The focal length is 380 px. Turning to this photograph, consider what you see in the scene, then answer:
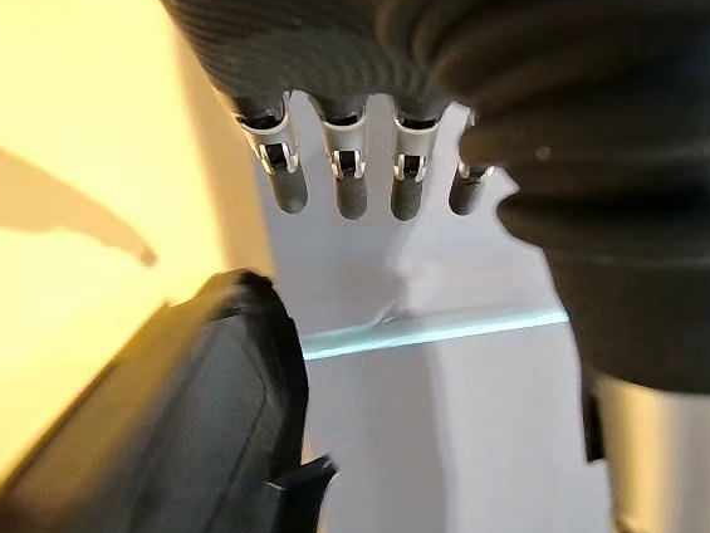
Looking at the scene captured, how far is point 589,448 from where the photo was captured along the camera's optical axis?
0.213 ft

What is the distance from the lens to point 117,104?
18.5cm

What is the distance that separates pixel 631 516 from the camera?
58mm

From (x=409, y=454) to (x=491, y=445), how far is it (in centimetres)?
12.7

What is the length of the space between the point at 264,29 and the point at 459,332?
20.90 inches

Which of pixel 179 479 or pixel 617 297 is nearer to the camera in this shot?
pixel 617 297

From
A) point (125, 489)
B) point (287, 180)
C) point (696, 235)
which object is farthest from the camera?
point (287, 180)

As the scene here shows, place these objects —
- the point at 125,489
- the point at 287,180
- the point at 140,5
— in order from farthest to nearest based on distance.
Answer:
the point at 140,5 > the point at 287,180 > the point at 125,489

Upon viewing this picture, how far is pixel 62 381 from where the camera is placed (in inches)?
6.19

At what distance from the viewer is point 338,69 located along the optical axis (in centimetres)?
8.1

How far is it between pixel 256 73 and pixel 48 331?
0.440 ft

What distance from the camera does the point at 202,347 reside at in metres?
0.154

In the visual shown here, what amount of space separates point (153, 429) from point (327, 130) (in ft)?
0.364

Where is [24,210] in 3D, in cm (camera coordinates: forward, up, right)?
(14.3, 2.0, -11.8)

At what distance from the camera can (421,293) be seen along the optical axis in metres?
0.552

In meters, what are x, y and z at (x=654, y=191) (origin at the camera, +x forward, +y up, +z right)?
(0.046, 0.009, 0.037)

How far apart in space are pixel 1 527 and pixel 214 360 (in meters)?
0.077

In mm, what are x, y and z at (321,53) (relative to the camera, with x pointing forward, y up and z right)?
(76, 42, -6)

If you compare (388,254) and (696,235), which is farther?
(388,254)

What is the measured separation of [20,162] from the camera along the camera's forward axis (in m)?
0.142

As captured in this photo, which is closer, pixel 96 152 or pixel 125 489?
pixel 125 489

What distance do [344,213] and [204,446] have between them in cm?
11.2

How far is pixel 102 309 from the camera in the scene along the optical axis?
17.5cm
